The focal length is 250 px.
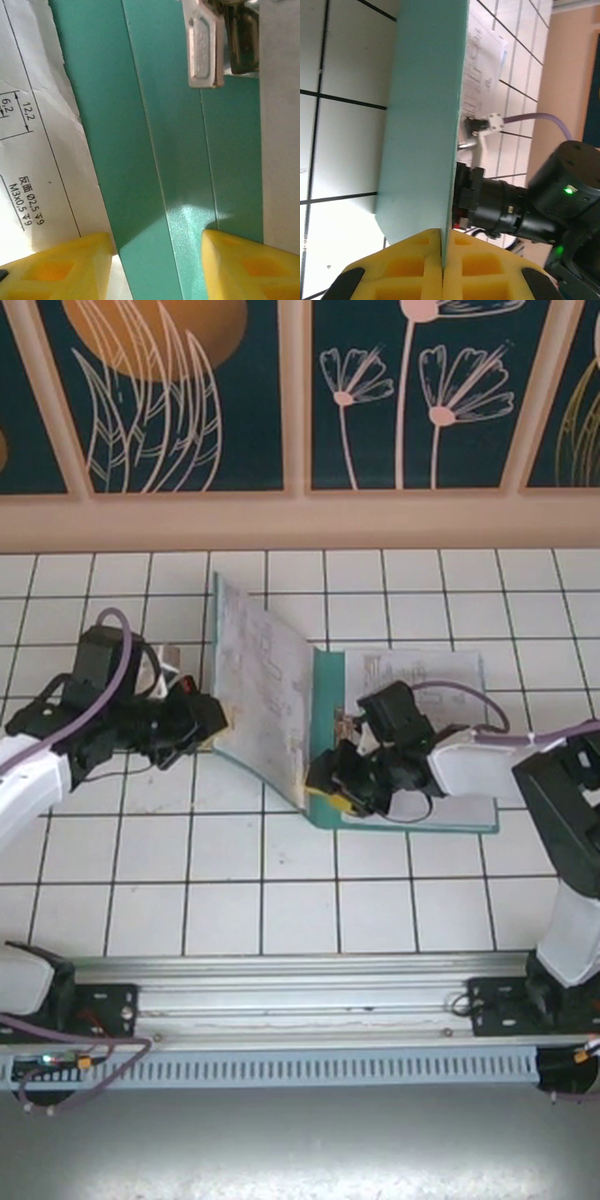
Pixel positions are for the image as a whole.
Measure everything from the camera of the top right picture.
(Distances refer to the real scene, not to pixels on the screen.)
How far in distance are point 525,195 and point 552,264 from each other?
2.78 inches

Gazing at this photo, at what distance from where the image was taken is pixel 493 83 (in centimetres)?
47.8

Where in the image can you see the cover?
(425,119)

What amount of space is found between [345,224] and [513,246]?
0.577m

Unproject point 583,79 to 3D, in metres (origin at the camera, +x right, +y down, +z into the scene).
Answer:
(0.371, -0.195, 0.705)

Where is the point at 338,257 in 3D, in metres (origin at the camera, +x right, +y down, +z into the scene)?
(-0.119, 0.115, 0.255)

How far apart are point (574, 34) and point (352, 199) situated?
0.755 metres

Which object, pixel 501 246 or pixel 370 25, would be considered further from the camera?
pixel 501 246

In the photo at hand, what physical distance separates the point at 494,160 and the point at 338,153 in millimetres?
357

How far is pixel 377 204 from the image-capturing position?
280 mm

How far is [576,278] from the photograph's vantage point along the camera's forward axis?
0.232 m

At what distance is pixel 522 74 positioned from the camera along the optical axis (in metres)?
0.584

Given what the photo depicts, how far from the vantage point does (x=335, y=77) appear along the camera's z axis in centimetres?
22.6

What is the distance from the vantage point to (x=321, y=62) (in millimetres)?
214

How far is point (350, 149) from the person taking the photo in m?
0.249

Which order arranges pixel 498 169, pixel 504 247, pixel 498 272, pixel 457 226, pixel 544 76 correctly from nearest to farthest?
pixel 498 272 → pixel 457 226 → pixel 498 169 → pixel 504 247 → pixel 544 76

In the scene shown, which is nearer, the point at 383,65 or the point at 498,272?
the point at 498,272

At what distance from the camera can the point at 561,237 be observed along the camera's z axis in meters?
0.259
